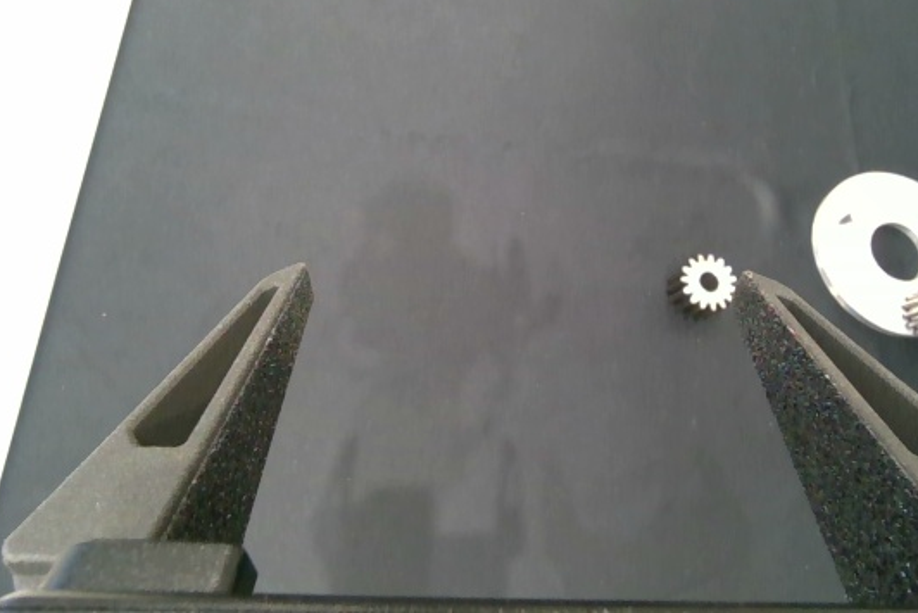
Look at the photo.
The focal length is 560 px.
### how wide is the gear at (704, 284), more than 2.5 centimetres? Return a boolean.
True

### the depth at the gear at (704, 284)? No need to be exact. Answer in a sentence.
The estimated depth of the gear at (704, 284) from the camera is 41 centimetres.

